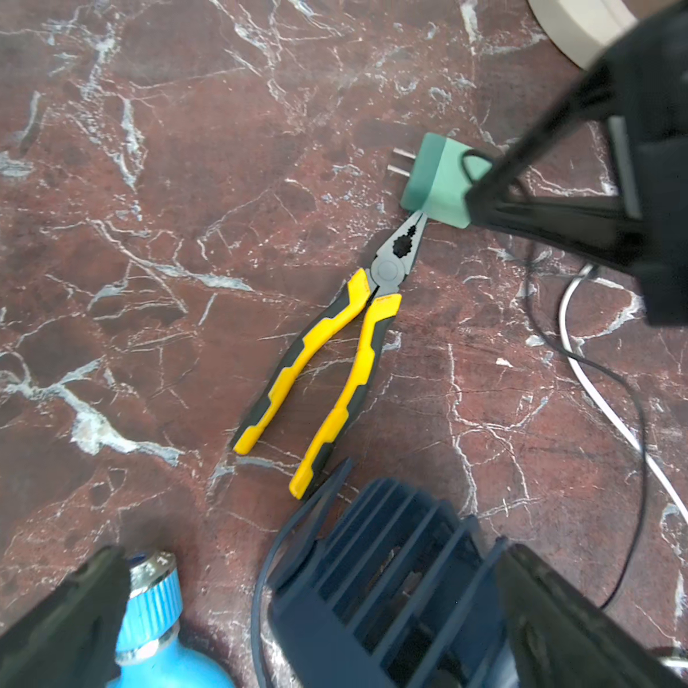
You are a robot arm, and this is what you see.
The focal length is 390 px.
**Would the tool's pointing direction hit within 4 centimeters of the green two-pronged plug adapter?**
no

**From fingertips to the yellow-handled pliers, what's the distance? Answer in a sentence.**
Measured from the fingertips, the yellow-handled pliers are 15.8 centimeters away.

**How much farther forward along the gripper's pointing direction is the green two-pronged plug adapter than the fingertips? Answer in a sentence.**
The forward distance from the fingertips along the gripper's axis to the green two-pronged plug adapter is 18.5 centimeters.

